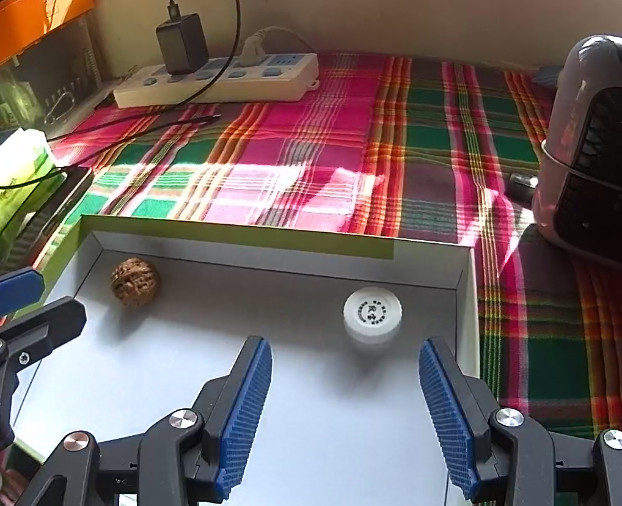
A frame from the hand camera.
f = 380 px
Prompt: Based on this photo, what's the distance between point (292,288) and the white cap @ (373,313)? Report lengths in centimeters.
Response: ~5.2 cm.

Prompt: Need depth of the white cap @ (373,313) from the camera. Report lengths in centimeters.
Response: ~16.4 cm.

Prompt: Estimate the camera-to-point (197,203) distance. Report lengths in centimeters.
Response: ~25.9 cm.

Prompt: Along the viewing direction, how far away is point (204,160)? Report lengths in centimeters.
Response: ~29.4 cm.

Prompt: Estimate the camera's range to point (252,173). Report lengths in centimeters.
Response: ~27.3 cm.

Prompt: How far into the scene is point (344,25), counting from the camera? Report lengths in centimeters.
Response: ~39.5 cm.

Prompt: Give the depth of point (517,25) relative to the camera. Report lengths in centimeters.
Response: ~32.5 cm.

